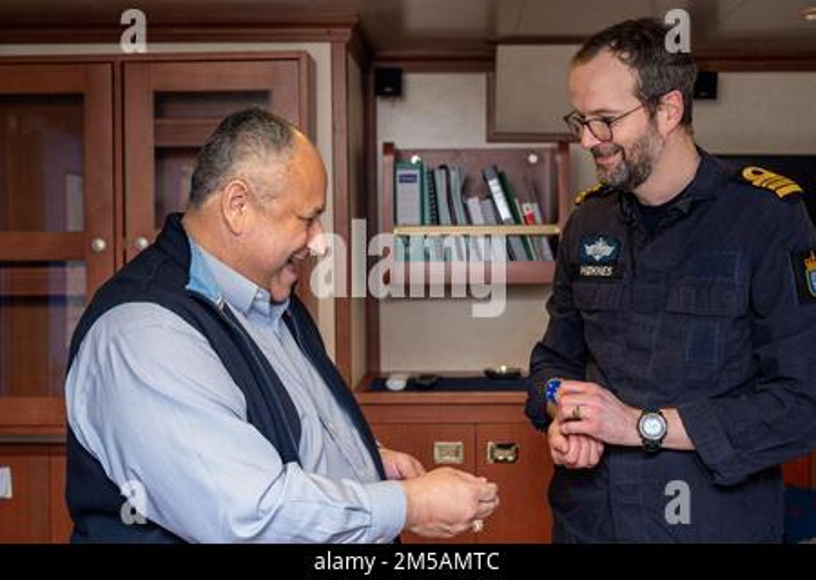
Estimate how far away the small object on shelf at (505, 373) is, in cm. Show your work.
Edge pixels: (483, 372), (521, 372)
Physical size ≈ 14.8 cm
Apparent size = 521 − 483 = 38 px
Focal length ≈ 850 px
Depth = focal length × physical size ÷ apparent size = 850 × 14.8 ÷ 38 = 331.1 cm
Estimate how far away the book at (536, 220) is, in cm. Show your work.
Edge pixels: (528, 202), (546, 260)
Physical size ≈ 22.6 cm
Apparent size = √((546 − 528)² + (260 − 202)²) = 61 px
Depth = focal length × physical size ÷ apparent size = 850 × 22.6 ÷ 61 = 314.9 cm
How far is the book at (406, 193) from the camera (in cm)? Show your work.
Edge pixels: (407, 161), (409, 225)
Physical size ≈ 23.6 cm
Apparent size = √((409 − 407)² + (225 − 161)²) = 64 px
Depth = focal length × physical size ÷ apparent size = 850 × 23.6 ÷ 64 = 313.4 cm
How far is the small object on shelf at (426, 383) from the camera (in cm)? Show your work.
Edge pixels: (411, 381), (438, 381)
Physical size ≈ 9.8 cm
Apparent size = 438 − 411 = 27 px
Depth = focal length × physical size ÷ apparent size = 850 × 9.8 ÷ 27 = 308.5 cm
